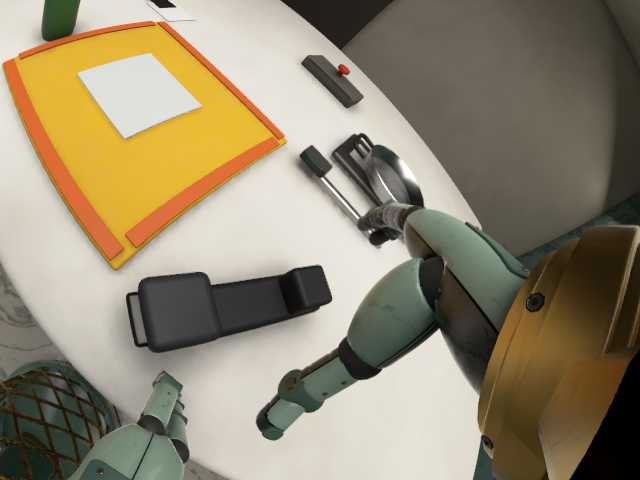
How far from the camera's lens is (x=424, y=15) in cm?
126.1

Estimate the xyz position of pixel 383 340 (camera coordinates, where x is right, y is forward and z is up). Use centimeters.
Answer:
(2.0, 7.7, -3.1)

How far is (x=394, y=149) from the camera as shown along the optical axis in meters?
0.73

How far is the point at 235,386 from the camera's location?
0.22 m

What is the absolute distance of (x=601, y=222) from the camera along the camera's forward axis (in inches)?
52.53

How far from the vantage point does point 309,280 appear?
0.828 ft

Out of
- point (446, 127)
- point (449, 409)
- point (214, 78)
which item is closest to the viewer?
point (214, 78)

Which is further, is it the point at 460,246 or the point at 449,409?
the point at 449,409

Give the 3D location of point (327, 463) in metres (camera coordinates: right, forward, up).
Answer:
(0.009, 0.230, -0.254)

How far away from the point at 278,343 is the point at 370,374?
0.666 ft

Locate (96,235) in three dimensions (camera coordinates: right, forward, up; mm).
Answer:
(-196, 178, 4)

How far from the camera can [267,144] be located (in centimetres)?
36.9

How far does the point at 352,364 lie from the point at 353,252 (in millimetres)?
328

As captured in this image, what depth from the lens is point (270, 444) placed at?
0.21 m

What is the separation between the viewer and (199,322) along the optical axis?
6.38 inches

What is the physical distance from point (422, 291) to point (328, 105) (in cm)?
60.8

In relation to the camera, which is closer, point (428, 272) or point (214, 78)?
point (428, 272)

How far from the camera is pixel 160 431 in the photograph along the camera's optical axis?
87 millimetres

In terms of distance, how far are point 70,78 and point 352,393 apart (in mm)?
549

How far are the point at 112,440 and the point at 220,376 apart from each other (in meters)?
0.15

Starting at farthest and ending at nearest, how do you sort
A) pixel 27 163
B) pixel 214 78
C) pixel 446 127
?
pixel 446 127 → pixel 214 78 → pixel 27 163

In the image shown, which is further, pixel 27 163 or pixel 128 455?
pixel 27 163

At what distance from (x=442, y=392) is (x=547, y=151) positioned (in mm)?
2005
